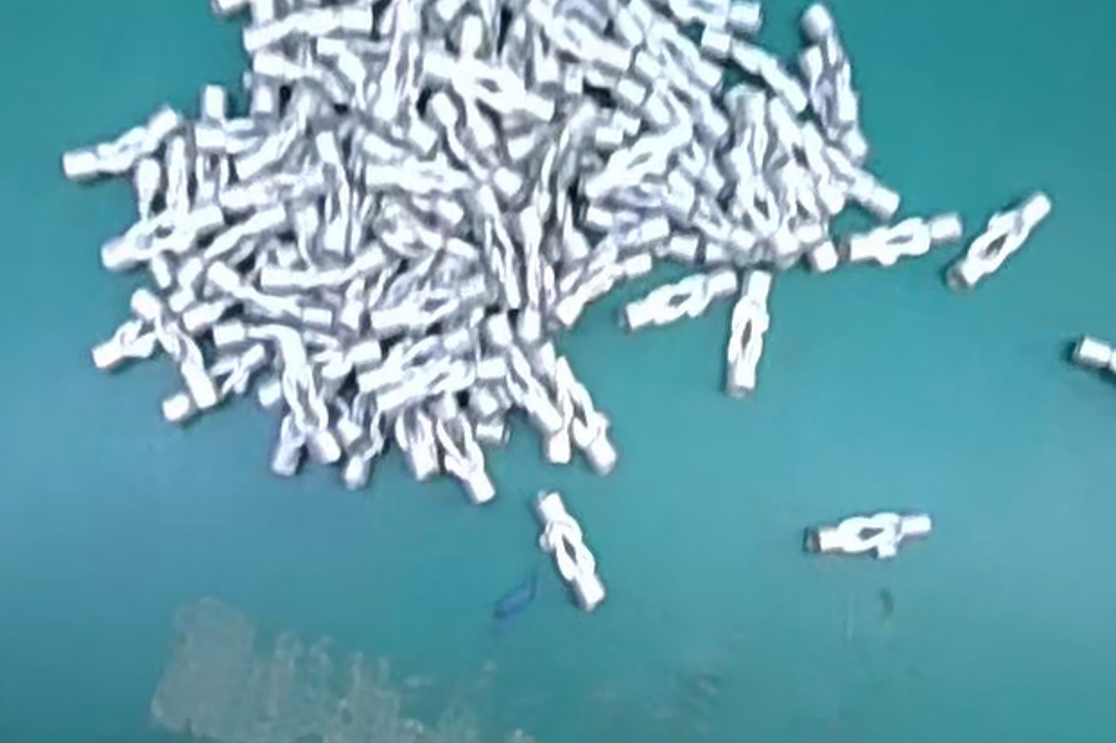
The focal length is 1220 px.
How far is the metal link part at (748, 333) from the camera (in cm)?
35.3
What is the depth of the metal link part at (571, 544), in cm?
35.2
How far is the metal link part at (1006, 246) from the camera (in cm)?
35.7
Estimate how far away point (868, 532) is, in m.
0.355
